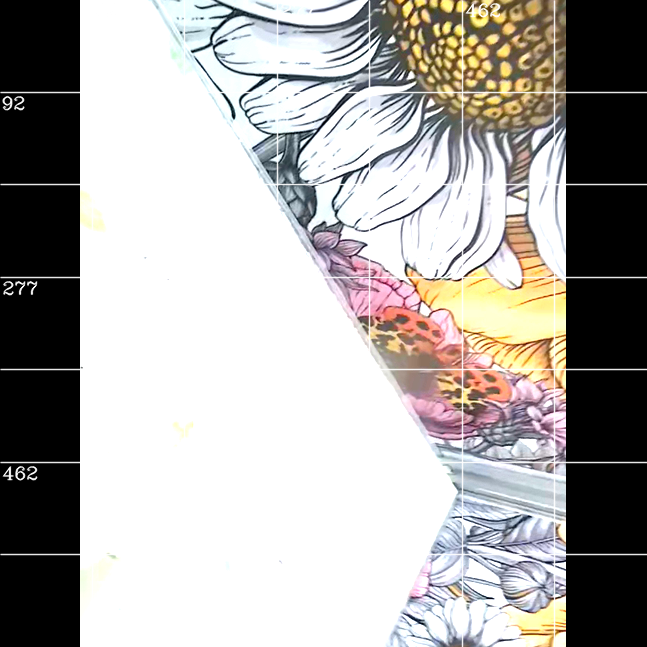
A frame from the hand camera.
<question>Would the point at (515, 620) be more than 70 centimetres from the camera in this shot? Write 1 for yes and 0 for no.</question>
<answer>0</answer>
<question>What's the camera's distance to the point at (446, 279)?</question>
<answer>Roughly 39.4 centimetres.</answer>
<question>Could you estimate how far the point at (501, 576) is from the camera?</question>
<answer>Roughly 51.4 centimetres.</answer>
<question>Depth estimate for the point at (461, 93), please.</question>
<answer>Roughly 29.2 centimetres.</answer>
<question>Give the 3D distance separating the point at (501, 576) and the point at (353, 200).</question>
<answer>Roughly 41.4 centimetres.</answer>
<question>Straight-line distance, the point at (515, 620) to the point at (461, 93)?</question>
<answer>Roughly 47.1 centimetres.</answer>
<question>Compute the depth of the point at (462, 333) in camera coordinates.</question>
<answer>Roughly 43.2 centimetres.</answer>
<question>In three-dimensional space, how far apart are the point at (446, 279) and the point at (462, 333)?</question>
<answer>Roughly 6.1 centimetres.</answer>
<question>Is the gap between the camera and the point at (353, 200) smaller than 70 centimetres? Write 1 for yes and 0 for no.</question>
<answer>1</answer>
